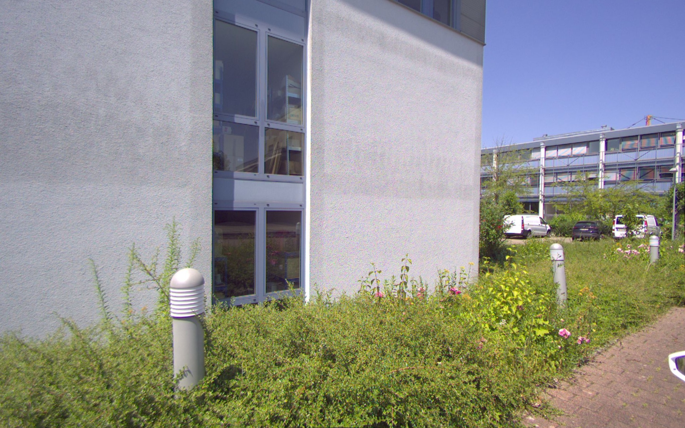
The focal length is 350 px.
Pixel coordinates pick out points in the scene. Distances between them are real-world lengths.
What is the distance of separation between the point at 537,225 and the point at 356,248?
26723 mm

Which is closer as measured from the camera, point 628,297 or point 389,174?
point 628,297

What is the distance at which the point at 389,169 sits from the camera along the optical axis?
27.2ft

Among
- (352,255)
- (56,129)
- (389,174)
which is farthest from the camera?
(389,174)

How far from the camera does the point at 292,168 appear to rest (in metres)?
7.20

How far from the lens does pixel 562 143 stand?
40.8 meters

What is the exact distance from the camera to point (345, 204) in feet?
24.9

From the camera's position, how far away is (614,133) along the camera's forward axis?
36664 millimetres

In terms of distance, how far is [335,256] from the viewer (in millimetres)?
7423

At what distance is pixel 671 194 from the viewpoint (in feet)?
74.1

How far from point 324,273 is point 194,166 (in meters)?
3.19

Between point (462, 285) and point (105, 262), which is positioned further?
point (462, 285)

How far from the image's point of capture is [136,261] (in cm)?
539

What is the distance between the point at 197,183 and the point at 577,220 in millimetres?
27491

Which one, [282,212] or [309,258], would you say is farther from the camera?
[282,212]

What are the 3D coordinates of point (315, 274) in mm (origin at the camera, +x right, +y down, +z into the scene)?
(-605, 1137, 7232)

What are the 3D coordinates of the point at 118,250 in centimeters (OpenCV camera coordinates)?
(-334, 48, 519)

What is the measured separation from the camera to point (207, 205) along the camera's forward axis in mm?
5940

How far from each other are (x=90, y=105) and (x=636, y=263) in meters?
10.4

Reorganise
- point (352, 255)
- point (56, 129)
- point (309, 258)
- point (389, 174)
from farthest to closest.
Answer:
point (389, 174), point (352, 255), point (309, 258), point (56, 129)

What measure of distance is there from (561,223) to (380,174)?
2831 centimetres

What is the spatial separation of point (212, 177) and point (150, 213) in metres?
1.14

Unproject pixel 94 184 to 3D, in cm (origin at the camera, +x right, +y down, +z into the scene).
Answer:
(-359, -44, 503)
